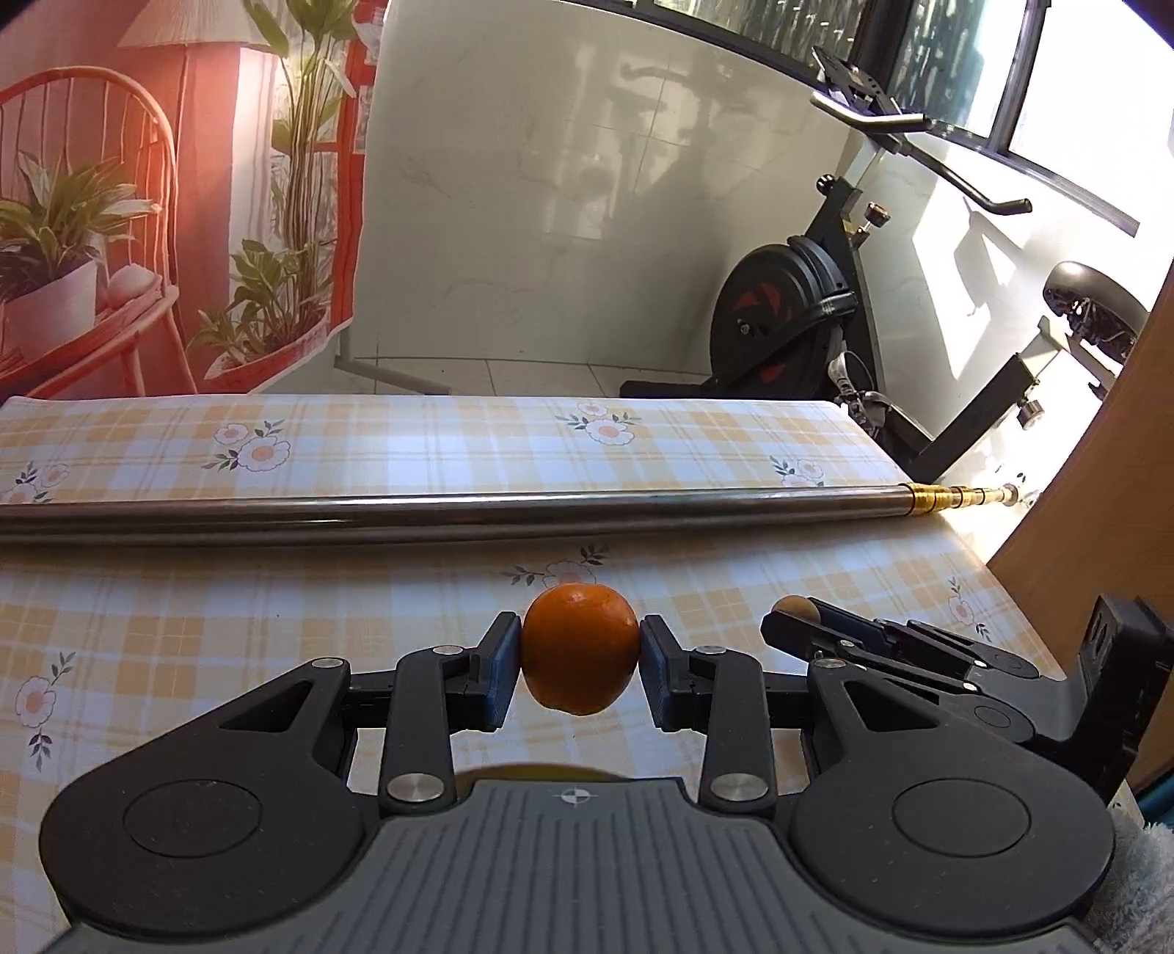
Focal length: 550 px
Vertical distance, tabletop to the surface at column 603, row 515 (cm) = 2.1
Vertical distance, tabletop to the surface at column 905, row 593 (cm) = 0.0
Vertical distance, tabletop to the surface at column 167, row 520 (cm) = 2.3
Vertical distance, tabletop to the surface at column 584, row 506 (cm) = 2.6
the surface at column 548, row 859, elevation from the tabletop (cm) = 17.5
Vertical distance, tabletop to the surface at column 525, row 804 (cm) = 17.0
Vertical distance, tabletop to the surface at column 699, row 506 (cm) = 2.4
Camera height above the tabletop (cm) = 23.4
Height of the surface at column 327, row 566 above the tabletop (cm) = 0.0
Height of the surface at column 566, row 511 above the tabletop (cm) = 2.4
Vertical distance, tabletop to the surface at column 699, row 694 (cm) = 14.8
